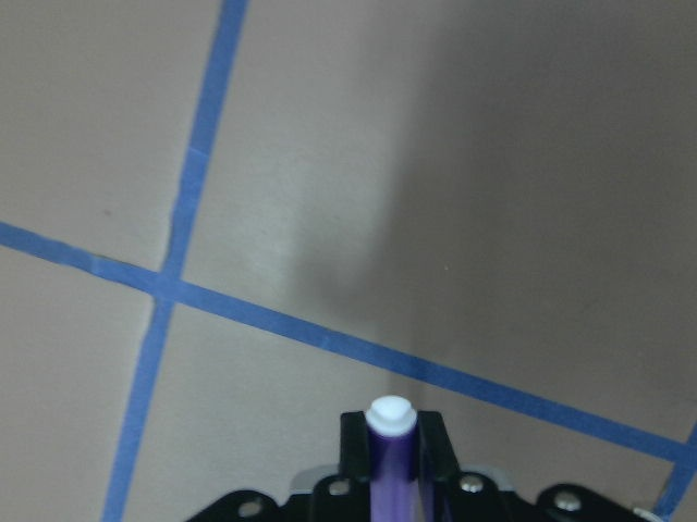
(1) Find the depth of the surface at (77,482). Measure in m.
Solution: Seen from the camera, the surface at (77,482) lies at a depth of 0.238 metres.
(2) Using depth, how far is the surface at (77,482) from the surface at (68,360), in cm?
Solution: The actual distance between the surface at (77,482) and the surface at (68,360) is close to 6.2 centimetres.
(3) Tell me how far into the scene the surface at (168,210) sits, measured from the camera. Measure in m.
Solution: Along the camera's viewing axis, the surface at (168,210) is 0.210 metres out.
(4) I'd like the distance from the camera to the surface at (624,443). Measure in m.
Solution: The distance between the lens and the surface at (624,443) is 0.224 metres.
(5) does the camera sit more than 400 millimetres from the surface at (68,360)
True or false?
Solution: False
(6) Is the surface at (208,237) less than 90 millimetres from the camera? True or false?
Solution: False
